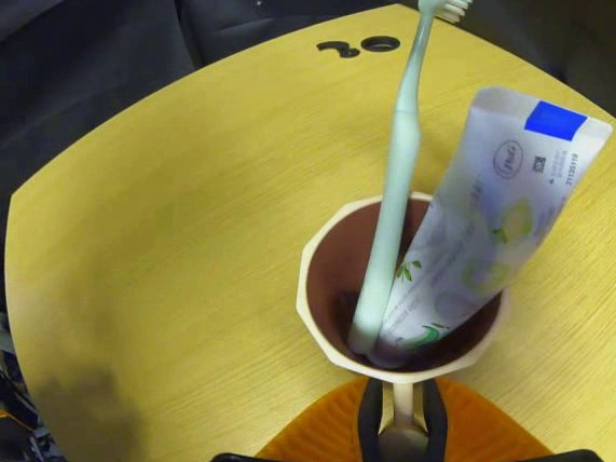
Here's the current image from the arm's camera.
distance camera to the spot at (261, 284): 9.7 in
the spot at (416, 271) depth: 4.2 in
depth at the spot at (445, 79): 13.5 in
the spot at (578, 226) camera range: 8.2 in
